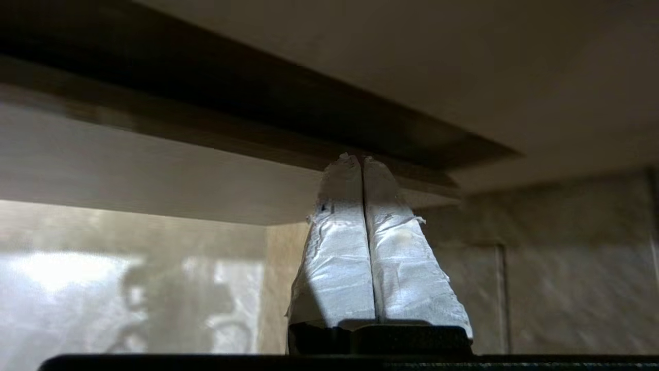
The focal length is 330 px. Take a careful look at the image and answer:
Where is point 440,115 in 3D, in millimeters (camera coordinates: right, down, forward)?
(37, -24, 118)

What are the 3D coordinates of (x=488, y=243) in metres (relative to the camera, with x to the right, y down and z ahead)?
(0.105, 0.040, 0.226)

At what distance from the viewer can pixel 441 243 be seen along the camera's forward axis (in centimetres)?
25.7

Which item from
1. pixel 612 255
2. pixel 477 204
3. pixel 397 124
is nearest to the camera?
pixel 397 124

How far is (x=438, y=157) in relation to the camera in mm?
159

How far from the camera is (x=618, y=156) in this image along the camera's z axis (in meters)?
0.152

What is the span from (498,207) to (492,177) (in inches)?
1.85

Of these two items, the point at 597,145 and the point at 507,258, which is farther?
the point at 507,258

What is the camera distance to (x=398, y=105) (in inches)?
4.46

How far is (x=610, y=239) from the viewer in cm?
17.2

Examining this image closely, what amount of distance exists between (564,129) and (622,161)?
0.209 ft

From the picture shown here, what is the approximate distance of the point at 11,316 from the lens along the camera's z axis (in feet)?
1.345

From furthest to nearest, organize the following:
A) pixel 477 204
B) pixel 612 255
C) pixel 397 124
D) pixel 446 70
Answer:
pixel 477 204, pixel 612 255, pixel 397 124, pixel 446 70

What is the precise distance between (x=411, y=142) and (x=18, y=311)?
0.540 meters

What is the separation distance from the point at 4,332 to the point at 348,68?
1.818ft

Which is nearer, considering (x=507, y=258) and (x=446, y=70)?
(x=446, y=70)

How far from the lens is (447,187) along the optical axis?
0.181 m

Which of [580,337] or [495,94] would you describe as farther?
[580,337]

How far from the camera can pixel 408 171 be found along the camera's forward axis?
16.3 centimetres

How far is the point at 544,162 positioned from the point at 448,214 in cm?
10.3

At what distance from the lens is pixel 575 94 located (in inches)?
4.06

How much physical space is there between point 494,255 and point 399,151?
0.394 feet

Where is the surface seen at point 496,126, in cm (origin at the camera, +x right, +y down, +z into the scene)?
(5.9, -2.1, 12.2)
